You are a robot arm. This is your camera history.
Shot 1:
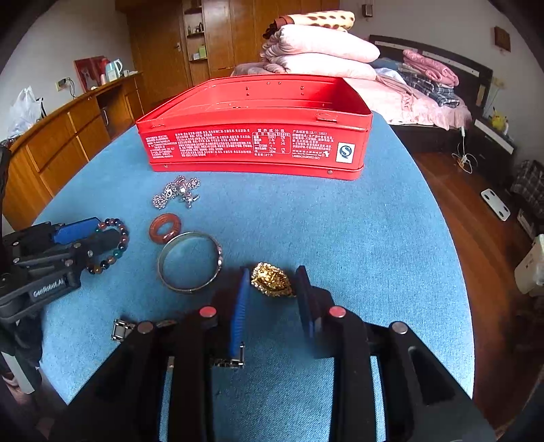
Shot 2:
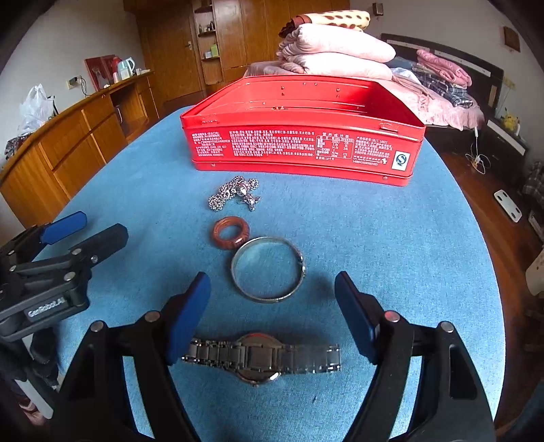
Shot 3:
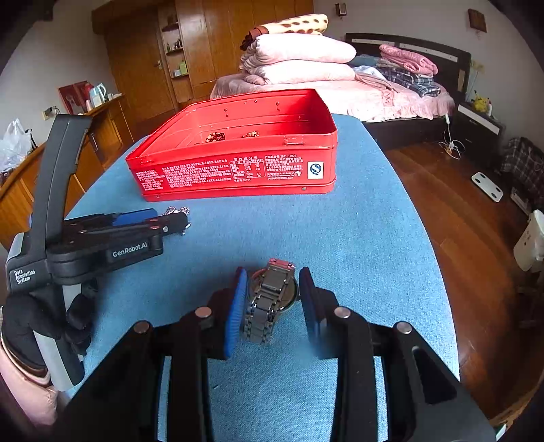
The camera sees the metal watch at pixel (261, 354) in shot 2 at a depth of 9.4 centimeters.
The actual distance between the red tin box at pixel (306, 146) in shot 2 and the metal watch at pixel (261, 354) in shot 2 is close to 16.8 centimeters.
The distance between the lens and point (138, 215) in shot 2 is 18.9 centimeters.
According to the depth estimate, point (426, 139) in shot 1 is 114.6 centimeters from the camera.
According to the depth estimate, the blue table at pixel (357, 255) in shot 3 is 16.1 centimeters from the camera.
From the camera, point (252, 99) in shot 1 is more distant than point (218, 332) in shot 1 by 28.2 centimeters.
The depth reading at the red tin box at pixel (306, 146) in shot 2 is 18.2 centimeters.
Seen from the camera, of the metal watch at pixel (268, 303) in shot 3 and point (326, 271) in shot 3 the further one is point (326, 271) in shot 3.
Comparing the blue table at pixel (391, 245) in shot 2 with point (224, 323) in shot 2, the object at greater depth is the blue table at pixel (391, 245) in shot 2.
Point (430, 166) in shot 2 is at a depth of 21.2 centimeters.
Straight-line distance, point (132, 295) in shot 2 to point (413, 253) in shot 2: 22.0 centimeters.
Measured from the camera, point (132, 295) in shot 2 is 12.8 centimeters away.
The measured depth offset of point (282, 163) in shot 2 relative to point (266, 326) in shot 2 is 8.8 centimeters.
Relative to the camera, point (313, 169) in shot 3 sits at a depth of 19.8 centimeters.
